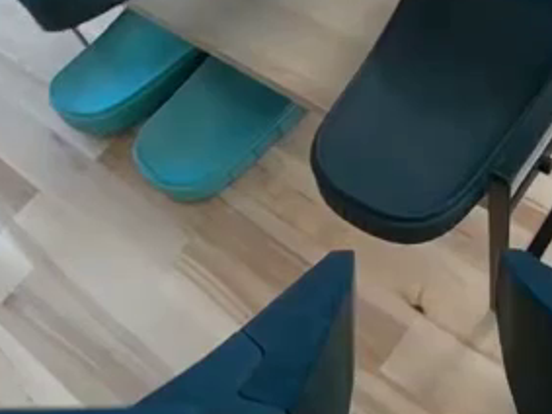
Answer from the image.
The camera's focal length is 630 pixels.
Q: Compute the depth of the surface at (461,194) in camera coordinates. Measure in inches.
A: 10 inches.
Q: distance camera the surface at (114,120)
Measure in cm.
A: 52 centimetres.
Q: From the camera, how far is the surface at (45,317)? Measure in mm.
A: 482 millimetres.
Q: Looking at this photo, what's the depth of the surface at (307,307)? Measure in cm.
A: 8 centimetres.
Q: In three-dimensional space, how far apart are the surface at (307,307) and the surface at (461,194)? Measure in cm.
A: 19 centimetres.
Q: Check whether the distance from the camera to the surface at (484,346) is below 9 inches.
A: No.
